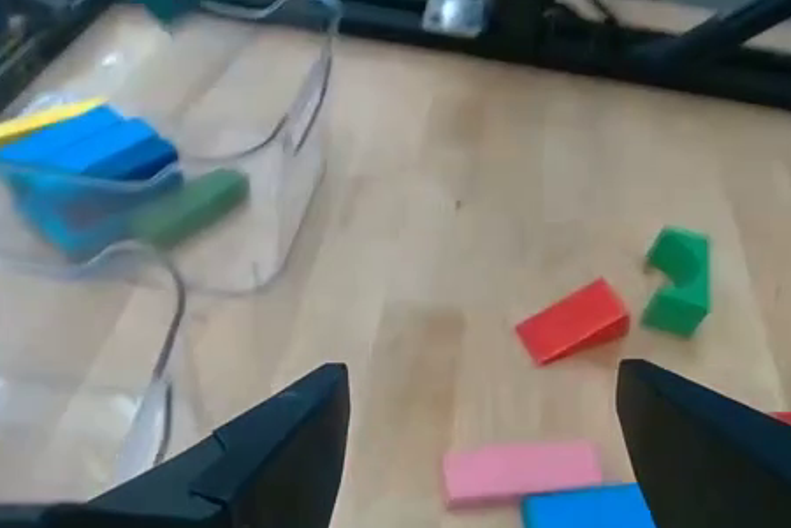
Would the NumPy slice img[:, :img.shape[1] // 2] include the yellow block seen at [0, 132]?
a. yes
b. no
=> a
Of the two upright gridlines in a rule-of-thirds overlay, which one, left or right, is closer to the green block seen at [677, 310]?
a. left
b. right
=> b
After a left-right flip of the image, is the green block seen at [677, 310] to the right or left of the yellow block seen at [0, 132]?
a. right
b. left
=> b
